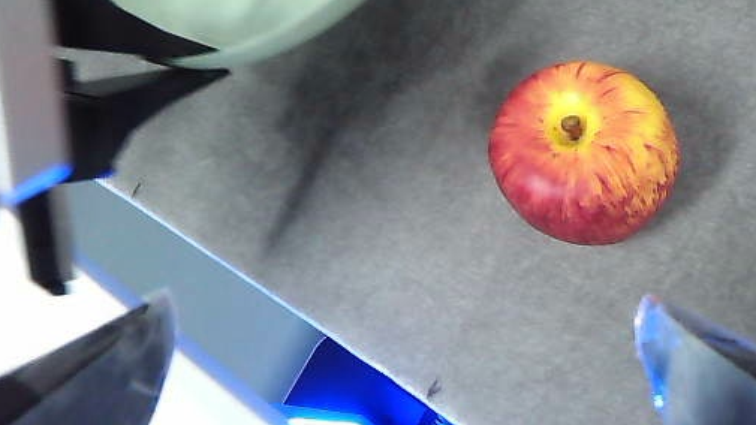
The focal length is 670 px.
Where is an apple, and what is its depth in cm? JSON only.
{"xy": [584, 145], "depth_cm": 25.1}
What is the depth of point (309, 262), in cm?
35.2
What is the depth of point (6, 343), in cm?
41.8
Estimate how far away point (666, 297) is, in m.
0.285
